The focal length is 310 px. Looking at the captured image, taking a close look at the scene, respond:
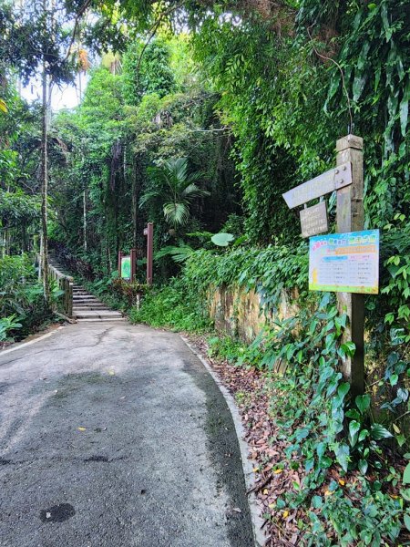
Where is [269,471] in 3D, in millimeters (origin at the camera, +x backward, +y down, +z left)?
(-2383, 1500, -486)

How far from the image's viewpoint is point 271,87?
4270 mm

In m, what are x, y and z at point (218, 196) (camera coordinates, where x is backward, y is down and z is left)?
(-12.09, -2.96, -0.51)

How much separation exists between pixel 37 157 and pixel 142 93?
16.4 ft

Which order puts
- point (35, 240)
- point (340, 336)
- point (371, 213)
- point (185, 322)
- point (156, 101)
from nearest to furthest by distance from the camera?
point (340, 336) → point (371, 213) → point (185, 322) → point (156, 101) → point (35, 240)

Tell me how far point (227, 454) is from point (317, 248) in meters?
1.87

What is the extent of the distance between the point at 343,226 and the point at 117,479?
2.50 metres

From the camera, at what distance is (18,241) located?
1400 cm

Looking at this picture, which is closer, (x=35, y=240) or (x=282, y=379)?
(x=282, y=379)

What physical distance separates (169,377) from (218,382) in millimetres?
664

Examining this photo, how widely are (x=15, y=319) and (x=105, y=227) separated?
7823 mm

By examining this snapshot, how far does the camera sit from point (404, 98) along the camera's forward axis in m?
2.52

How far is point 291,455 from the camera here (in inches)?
94.5

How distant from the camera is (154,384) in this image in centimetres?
406

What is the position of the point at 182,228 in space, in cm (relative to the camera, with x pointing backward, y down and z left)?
(-1130, -162, 80)

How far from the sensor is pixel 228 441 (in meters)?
2.82

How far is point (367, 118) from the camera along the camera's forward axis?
9.89ft

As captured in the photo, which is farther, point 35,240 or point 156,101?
point 35,240

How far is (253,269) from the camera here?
442 centimetres

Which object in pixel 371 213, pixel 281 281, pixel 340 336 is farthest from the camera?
pixel 281 281

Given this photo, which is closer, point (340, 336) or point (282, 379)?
point (340, 336)

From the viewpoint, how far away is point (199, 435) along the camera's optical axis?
290 cm

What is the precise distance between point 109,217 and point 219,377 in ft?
36.5
